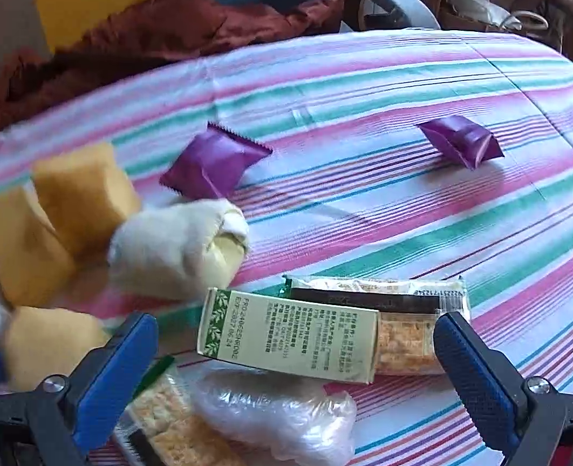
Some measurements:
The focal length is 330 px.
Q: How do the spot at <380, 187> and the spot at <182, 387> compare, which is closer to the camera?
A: the spot at <182, 387>
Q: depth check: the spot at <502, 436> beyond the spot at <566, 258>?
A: no
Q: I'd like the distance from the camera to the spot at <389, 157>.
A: 0.24m
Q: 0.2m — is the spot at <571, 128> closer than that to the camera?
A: no
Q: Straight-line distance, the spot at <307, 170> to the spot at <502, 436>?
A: 0.20m
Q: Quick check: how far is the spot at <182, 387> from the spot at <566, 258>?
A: 0.26m
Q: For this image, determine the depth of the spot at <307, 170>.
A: 0.23m
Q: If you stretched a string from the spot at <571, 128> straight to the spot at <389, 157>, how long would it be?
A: 0.24m
